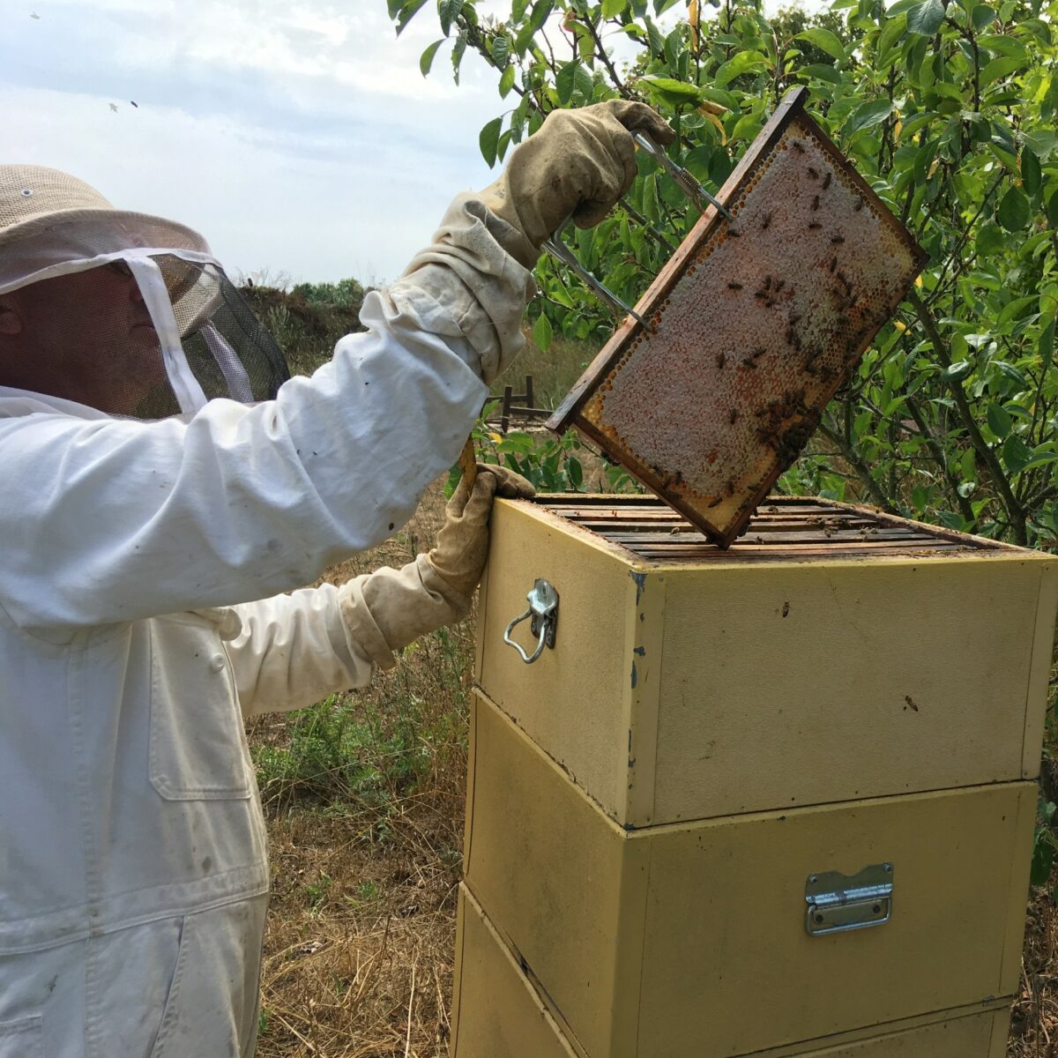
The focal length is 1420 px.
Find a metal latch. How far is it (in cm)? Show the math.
Position in the image: (848, 899)
Edges: (808, 911), (892, 887)
Size in pixels = sqrt((892 - 808)**2 + (911 - 887)**2) = 87 px
Actual size ~ 8.8 cm
Depth = focal length * actual size / size in pixels = 1420 * 8.8 / 87 = 143.6 cm
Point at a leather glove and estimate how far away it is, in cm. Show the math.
Position in the image: (429, 576)
Edges: (360, 650), (518, 476)
Size in pixels = sqrt((518 - 360)**2 + (650 - 476)**2) = 235 px
Actual size ~ 30.1 cm
Depth = focal length * actual size / size in pixels = 1420 * 30.1 / 235 = 181.9 cm
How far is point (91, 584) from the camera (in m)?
1.34
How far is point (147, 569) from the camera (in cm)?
133.4
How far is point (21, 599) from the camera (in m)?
1.38
